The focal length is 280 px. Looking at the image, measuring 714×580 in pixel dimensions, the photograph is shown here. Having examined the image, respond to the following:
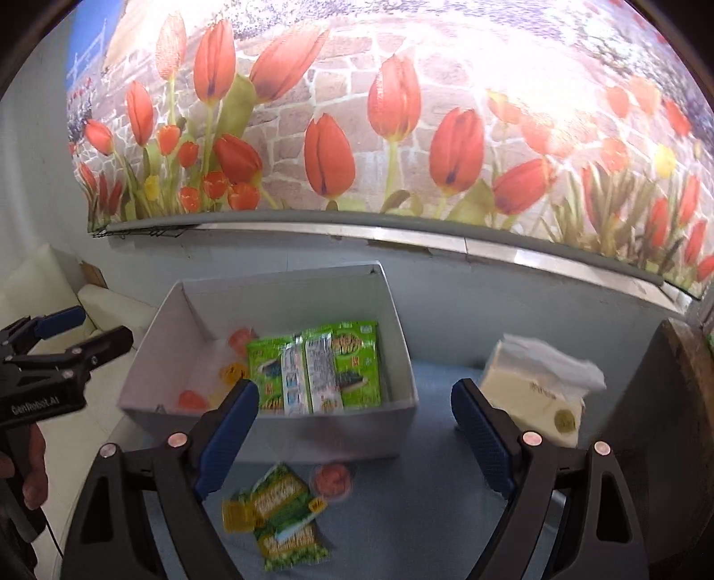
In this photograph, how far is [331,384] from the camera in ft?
0.975

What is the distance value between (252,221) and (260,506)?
0.352 metres

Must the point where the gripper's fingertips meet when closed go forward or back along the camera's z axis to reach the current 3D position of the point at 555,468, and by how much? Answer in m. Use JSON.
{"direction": "back", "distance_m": 0.079}

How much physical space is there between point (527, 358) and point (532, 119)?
0.800 feet

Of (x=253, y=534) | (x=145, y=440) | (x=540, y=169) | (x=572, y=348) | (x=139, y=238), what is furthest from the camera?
(x=139, y=238)

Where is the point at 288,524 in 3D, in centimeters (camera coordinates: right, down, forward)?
(-6.2, 20.7, 19.7)

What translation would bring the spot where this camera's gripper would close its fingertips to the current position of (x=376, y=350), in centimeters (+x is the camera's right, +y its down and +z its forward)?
(2.9, 1.7, 21.5)

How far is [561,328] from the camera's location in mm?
365

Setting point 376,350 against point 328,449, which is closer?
point 328,449

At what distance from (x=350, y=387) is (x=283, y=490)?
0.140 metres

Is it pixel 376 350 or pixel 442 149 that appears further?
pixel 376 350

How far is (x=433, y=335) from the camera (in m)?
0.448

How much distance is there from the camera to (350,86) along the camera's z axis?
0.222 m

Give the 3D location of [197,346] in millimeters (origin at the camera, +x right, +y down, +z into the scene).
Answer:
(-240, 60, 375)

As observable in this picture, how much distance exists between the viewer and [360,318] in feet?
1.295

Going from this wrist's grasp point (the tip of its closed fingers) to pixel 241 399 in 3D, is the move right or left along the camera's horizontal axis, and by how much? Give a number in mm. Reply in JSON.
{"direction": "left", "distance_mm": 42}

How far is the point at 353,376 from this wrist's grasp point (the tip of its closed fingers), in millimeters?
192

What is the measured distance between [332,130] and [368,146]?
1.82 inches

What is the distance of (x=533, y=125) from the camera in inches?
7.54

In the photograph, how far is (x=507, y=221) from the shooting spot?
0.883 ft

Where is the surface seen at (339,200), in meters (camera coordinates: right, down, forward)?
(-0.015, -0.127, 0.311)

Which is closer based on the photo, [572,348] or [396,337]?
[396,337]

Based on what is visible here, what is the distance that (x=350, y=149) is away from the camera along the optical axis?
27.0 centimetres

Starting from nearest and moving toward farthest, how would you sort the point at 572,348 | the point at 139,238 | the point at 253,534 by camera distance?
the point at 253,534 → the point at 572,348 → the point at 139,238

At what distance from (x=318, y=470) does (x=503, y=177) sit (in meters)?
0.375

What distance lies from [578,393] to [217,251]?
596 mm

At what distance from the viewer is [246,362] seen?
365mm
